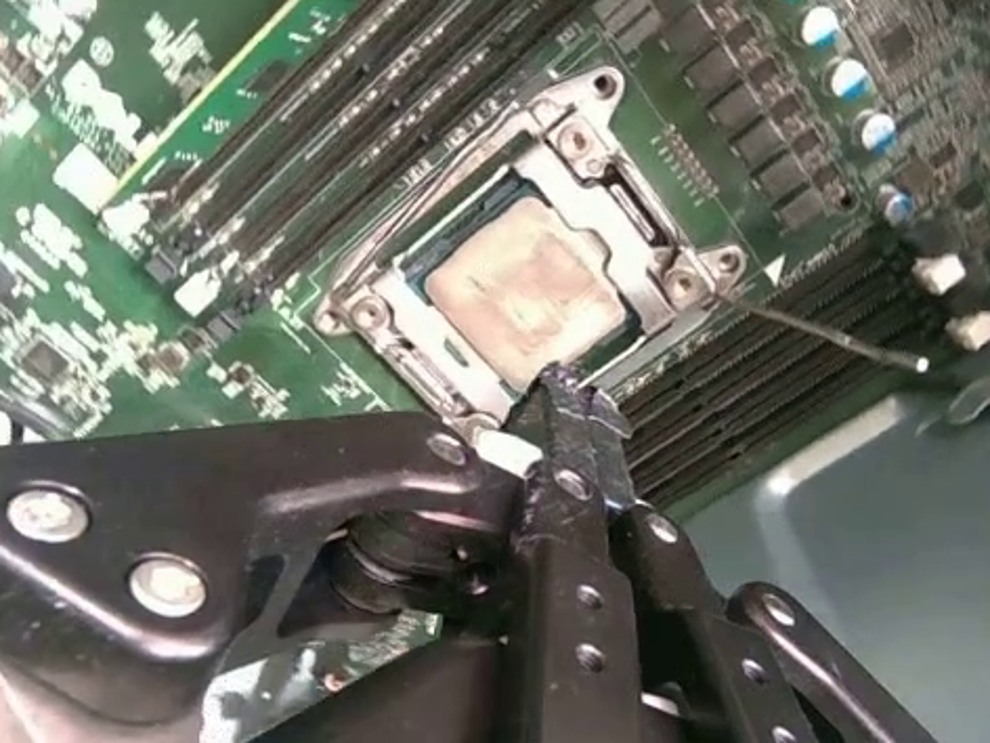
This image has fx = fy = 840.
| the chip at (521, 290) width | 4.2 cm. |
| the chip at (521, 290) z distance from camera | 21.8 cm. |
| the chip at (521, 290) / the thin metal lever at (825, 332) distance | 8.4 cm. |
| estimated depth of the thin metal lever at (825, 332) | 22.5 cm. |
